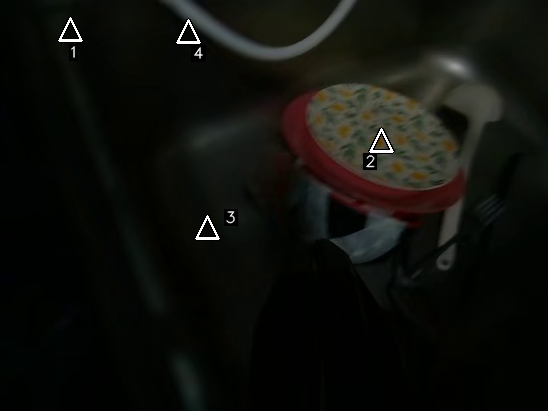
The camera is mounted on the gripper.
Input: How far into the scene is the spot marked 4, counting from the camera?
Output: About 10.4 inches.
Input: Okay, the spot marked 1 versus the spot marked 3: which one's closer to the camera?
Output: The spot marked 1.
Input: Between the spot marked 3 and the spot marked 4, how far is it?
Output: About 6.4 inches.
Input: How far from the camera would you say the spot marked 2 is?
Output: About 15.1 inches.
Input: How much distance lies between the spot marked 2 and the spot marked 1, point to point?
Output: About 11.9 inches.
